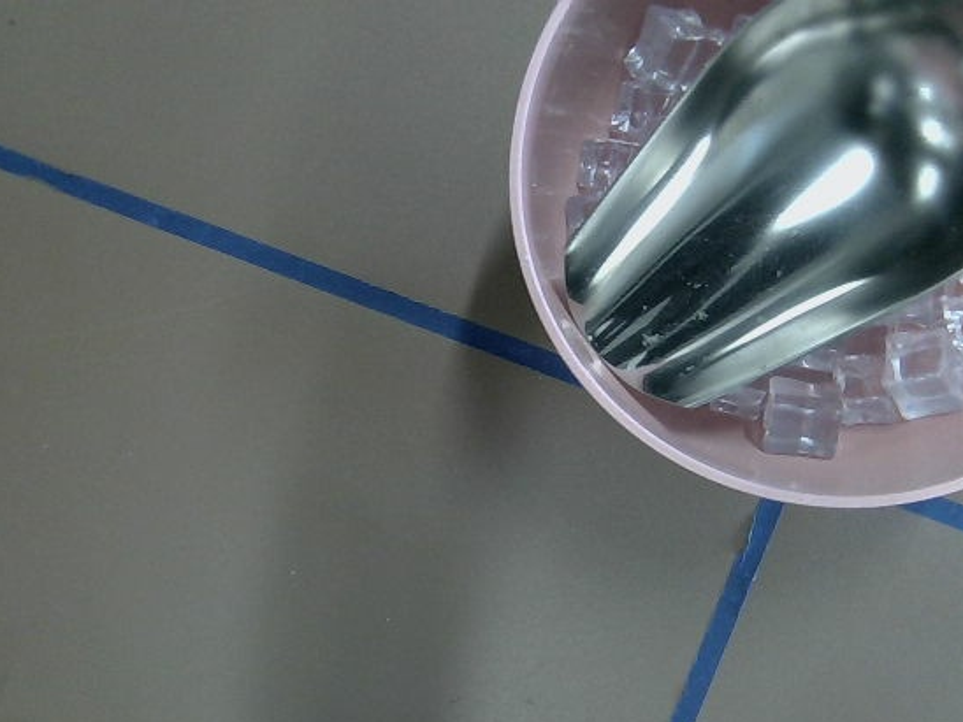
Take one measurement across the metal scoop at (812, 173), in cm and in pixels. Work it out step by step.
Actual size ≈ 9.8 cm
Edges: (737, 36), (887, 310)
Size in the image = √((887 − 737)² + (310 − 36)²) = 312 px
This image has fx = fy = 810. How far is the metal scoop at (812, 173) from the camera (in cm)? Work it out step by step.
Depth = focal length × actual size ÷ size in the image = 810 × 9.8 ÷ 312 = 25.4 cm
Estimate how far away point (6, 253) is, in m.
0.362
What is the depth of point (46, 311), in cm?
36.2
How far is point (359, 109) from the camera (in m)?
0.348
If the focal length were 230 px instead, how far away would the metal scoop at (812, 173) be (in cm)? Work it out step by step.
Depth = focal length × actual size ÷ size in the image = 230 × 9.8 ÷ 312 = 7.2 cm
